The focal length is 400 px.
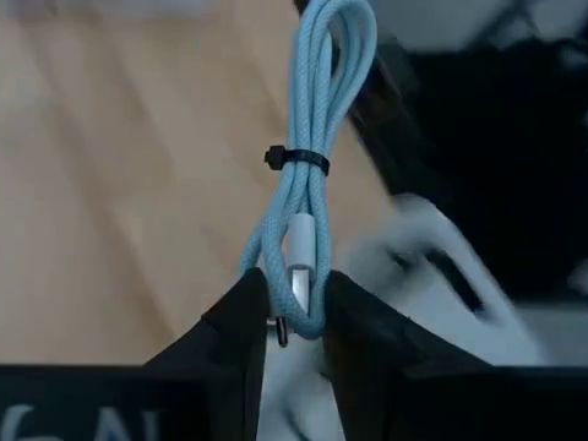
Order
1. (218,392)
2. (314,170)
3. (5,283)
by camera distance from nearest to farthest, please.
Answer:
(218,392) → (314,170) → (5,283)

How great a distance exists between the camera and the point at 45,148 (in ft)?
0.753

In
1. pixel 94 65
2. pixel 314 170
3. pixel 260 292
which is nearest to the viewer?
pixel 260 292

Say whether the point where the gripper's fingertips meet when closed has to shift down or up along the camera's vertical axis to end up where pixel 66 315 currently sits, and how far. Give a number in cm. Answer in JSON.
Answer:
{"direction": "down", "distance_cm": 3.5}

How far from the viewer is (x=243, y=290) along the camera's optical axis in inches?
3.50

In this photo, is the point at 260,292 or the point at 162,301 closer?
the point at 260,292

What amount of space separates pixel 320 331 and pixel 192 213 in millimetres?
181

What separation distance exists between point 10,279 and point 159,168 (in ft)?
0.358

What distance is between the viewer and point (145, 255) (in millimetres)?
243

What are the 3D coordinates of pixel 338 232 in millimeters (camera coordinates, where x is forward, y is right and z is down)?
(308, 34, 9)

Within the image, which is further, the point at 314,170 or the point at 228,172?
the point at 228,172

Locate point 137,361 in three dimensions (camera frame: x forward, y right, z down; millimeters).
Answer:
(229, -93, 85)

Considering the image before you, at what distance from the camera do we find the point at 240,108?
293 mm

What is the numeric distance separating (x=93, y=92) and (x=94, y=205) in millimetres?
76

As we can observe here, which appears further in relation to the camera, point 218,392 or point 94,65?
point 94,65

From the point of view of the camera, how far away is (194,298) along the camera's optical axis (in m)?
0.251

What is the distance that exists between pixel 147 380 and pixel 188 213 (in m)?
0.234

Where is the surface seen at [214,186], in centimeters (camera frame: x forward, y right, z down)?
(27.2, -5.5, -2.3)

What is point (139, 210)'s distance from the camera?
246 millimetres

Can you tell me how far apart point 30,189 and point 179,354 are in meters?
0.215

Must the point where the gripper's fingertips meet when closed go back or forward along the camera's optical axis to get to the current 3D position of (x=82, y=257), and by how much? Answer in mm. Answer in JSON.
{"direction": "forward", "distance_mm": 117}

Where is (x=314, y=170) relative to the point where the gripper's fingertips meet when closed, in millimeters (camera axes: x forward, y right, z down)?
(6, 4, -34)

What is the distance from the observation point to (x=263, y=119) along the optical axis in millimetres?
299

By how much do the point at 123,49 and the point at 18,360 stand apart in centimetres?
20.5

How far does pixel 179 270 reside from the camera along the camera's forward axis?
9.85 inches

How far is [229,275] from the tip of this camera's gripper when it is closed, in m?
0.161

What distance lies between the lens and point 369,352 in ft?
0.231
